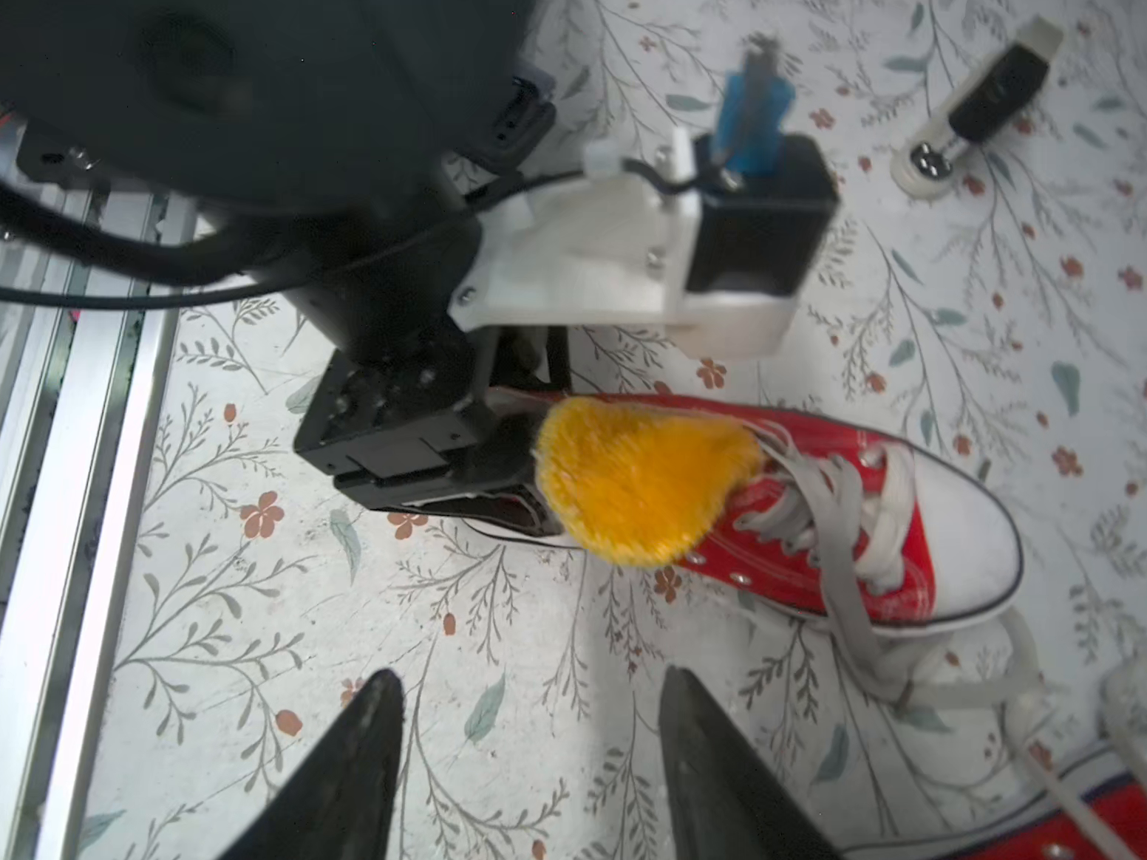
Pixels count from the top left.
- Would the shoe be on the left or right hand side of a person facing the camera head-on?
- left
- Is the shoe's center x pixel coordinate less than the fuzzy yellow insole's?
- no
